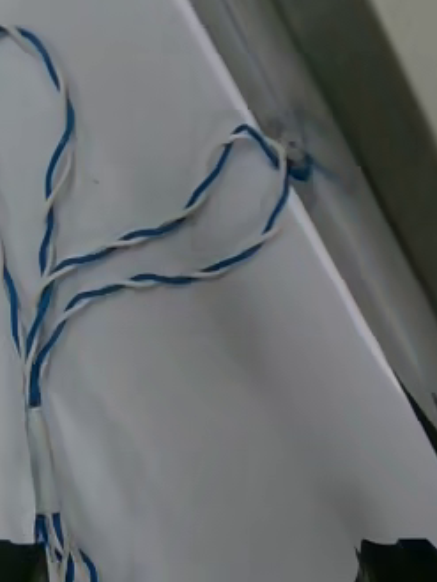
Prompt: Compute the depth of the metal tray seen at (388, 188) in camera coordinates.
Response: 10.3 centimetres from the camera.

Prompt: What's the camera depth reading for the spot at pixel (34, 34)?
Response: Its depth is about 12.3 centimetres.

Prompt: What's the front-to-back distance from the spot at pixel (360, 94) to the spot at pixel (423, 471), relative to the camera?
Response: It's 4.7 centimetres farther away.

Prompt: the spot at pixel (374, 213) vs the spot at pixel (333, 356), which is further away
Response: The spot at pixel (333, 356), it's more distant.

